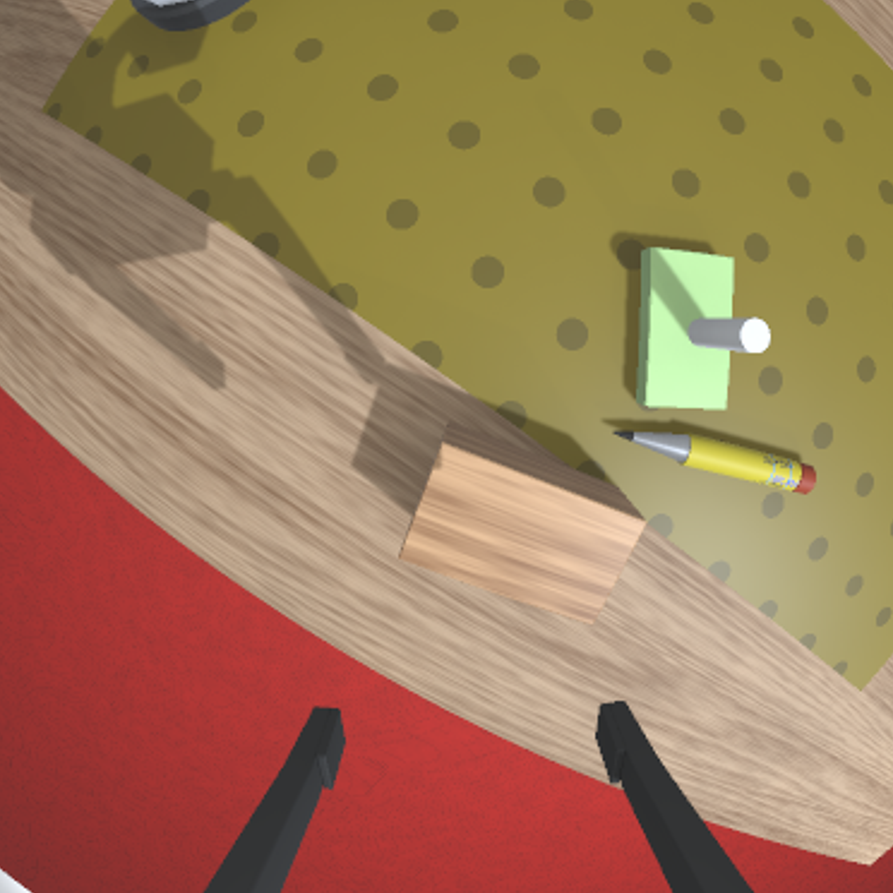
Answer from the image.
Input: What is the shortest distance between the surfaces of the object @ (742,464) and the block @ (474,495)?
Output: 2.3 cm
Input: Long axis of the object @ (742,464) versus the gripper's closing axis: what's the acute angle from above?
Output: 12 degrees
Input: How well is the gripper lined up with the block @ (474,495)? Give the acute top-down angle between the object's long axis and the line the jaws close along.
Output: 22 degrees
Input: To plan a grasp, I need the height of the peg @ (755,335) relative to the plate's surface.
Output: 5.1 cm
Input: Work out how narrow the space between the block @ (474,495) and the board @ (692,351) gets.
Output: 4.1 cm
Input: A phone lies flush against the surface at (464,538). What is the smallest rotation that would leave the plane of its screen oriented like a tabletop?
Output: 0 degrees
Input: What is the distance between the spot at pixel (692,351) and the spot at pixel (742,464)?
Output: 6.0 cm
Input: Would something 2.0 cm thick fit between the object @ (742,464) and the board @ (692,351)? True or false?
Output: False
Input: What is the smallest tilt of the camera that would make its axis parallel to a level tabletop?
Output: 77 degrees
